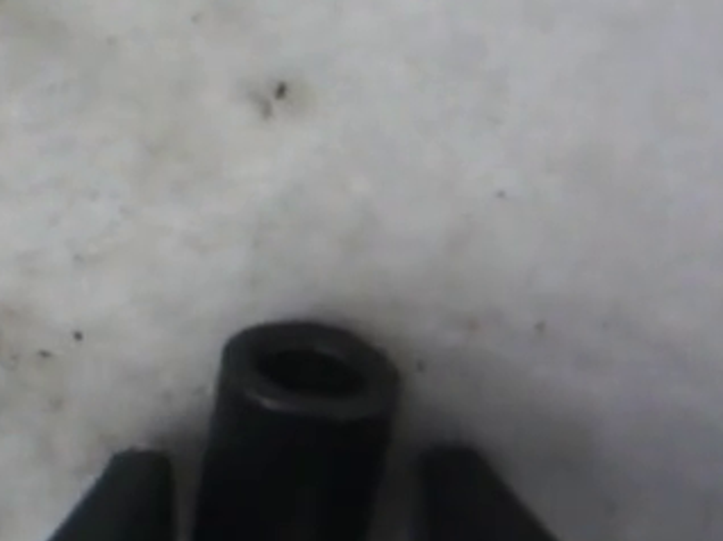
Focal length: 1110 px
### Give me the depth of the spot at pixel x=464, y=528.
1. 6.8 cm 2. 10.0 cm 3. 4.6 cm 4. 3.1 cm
2

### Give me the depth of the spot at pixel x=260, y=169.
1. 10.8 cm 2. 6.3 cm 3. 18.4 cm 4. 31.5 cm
1

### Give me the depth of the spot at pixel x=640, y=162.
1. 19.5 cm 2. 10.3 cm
2

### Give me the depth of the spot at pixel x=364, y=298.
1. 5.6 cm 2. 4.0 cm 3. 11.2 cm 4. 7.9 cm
3

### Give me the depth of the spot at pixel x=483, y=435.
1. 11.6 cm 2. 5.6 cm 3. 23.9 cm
1

